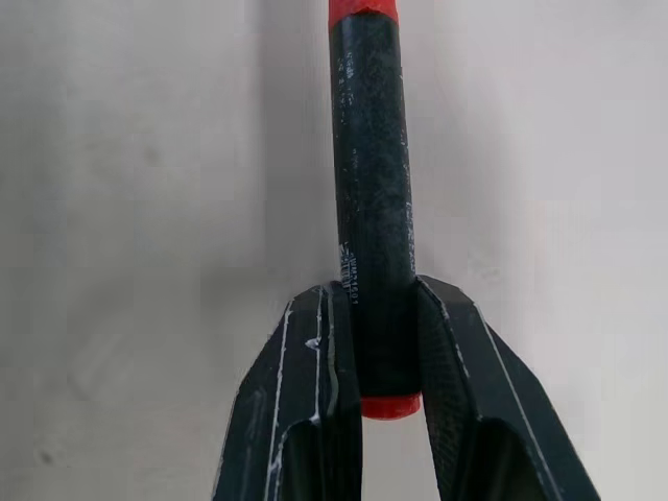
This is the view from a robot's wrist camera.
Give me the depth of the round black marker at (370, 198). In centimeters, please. ~8.9cm
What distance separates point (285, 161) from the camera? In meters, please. ~0.108m
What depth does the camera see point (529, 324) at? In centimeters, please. ~11.8cm
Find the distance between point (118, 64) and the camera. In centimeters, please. ~10.3cm
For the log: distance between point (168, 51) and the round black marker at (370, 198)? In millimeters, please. ~67mm
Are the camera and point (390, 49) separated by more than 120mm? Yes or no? no
